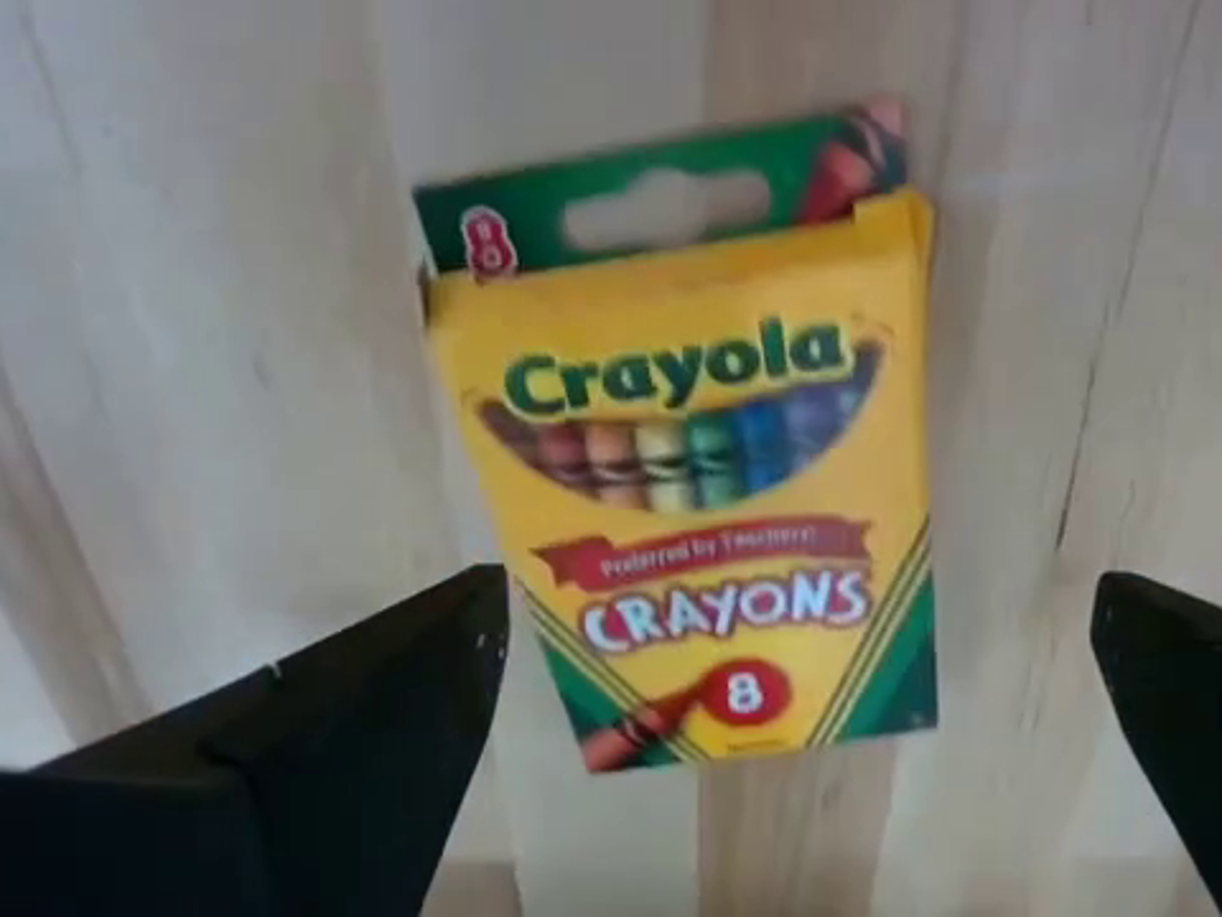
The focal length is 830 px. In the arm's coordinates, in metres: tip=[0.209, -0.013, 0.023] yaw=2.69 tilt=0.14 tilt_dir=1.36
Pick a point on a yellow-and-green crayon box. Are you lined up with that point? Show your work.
Yellow-and-green crayon box: pixel (691, 434)
Where the gripper would land: (788, 495)
Offset right in the image ~ -0.016 m
Offset up in the image ~ 0.011 m
Image right, in the arm's axes = (cos(yaw), sin(yaw)) = (cos(2.69), sin(2.69)) = (-0.900, 0.436)
Image up, in the arm's axes = (-sin(yaw), cos(yaw)) = (-0.436, -0.900)
Move = offset right * image right + offset up * image up = -0.016 * (-0.900, 0.436) + 0.011 * (-0.436, -0.900) = (0.010, -0.017) m
New position = tip + move = (0.209, -0.013) + (0.010, -0.017) = (0.219, -0.030) m
Length of the move = sqrt(0.010**2 + (-0.017)**2) = 0.01972 m
Lined up (within 0.02 m)? 0.01972 < 0.02, so yes
